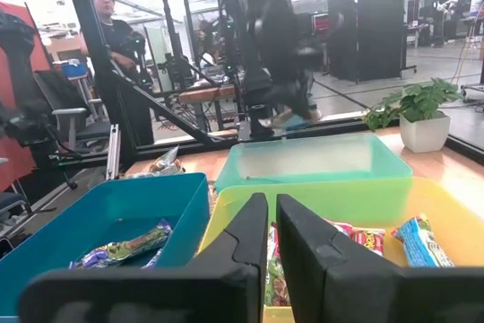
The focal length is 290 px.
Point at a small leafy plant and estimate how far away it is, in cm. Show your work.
Location: (412, 102)
Edge pixels: (406, 86), (416, 120)
Apparent span = √((416 − 406)² + (120 − 86)²) = 35 px
Physical span ≈ 6.4 cm
Depth = focal length × physical span / apparent span = 290 × 6.4 / 35 = 53.0 cm
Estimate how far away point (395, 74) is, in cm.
417.5
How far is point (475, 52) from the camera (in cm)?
375.1
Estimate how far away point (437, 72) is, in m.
3.66
